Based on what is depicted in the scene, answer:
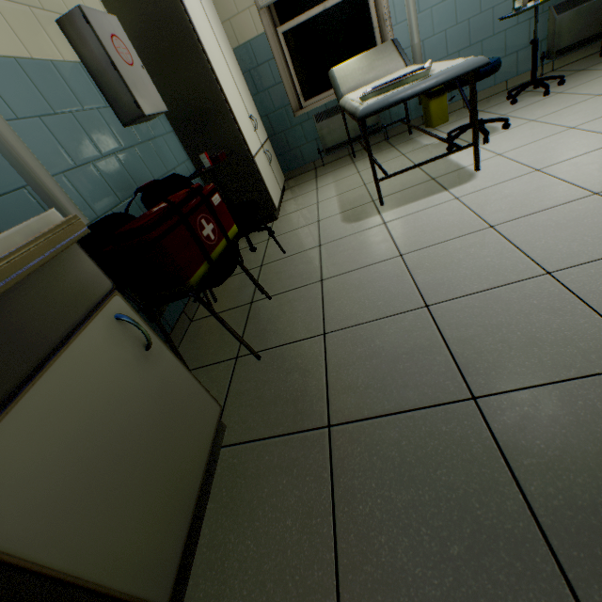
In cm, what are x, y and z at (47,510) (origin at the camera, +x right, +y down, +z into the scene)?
(-50, 41, 59)

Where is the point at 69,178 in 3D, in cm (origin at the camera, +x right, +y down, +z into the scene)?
(-119, -63, 155)

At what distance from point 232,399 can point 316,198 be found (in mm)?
2487

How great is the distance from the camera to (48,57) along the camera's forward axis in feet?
5.40

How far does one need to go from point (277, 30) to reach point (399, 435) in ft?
14.7

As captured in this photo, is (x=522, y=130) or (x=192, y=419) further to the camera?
(x=522, y=130)

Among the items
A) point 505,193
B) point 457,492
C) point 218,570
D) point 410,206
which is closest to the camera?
point 457,492

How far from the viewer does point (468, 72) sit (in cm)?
182

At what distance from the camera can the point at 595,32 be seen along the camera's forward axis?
130 inches

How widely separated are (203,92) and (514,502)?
10.4ft

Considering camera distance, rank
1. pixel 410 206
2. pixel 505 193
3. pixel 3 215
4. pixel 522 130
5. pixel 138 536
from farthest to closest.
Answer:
pixel 522 130 > pixel 410 206 > pixel 505 193 > pixel 3 215 > pixel 138 536

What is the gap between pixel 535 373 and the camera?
3.21 feet

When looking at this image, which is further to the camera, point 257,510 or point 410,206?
point 410,206

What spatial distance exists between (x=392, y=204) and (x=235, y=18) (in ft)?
9.92

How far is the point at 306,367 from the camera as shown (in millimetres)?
1384

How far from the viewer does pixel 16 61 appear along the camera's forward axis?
146 centimetres

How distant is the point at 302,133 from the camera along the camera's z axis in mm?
4074

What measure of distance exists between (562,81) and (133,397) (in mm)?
4552

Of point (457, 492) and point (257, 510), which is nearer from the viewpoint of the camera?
point (457, 492)

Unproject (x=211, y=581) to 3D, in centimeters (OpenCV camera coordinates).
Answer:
(-26, 81, 87)

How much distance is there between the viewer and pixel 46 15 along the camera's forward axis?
1.72 metres

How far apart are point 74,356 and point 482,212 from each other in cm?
209

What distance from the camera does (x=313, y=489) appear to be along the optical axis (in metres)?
0.96
